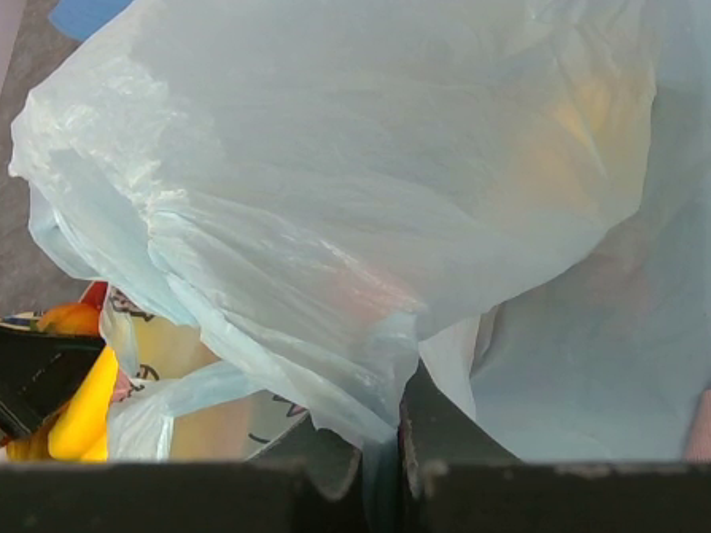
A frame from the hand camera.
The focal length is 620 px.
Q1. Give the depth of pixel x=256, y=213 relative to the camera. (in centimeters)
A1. 12.6 centimeters, roughly.

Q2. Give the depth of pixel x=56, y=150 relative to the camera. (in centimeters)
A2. 15.3 centimeters, roughly.

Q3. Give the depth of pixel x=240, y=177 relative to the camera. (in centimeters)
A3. 13.3 centimeters, roughly.

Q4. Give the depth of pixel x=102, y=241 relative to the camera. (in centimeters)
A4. 14.6 centimeters, roughly.

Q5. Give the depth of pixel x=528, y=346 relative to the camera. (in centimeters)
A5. 30.5 centimeters, roughly.

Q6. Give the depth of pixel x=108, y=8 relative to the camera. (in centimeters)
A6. 60.1 centimeters, roughly.

